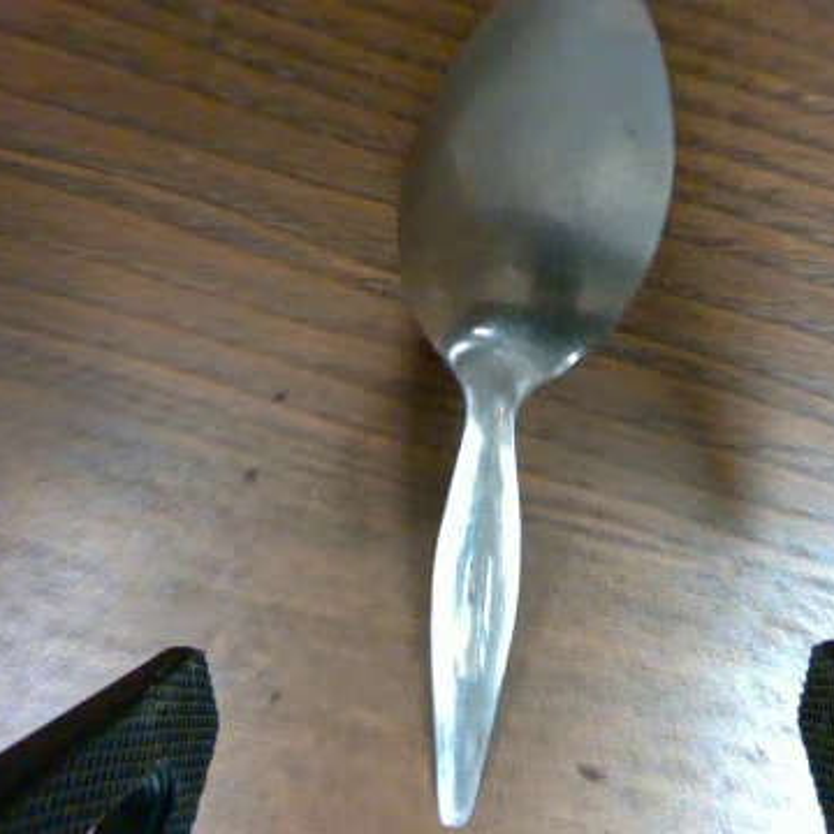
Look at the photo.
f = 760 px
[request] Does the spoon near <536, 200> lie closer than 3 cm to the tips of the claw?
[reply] No
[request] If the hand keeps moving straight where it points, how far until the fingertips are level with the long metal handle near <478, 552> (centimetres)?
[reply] Something like 1.2 cm.
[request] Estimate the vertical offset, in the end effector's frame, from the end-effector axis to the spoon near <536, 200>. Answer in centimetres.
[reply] It's 5.8 cm up in the gripper's frame.
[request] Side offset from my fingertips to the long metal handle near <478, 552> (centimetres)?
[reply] I'd say 0.4 cm to the left.
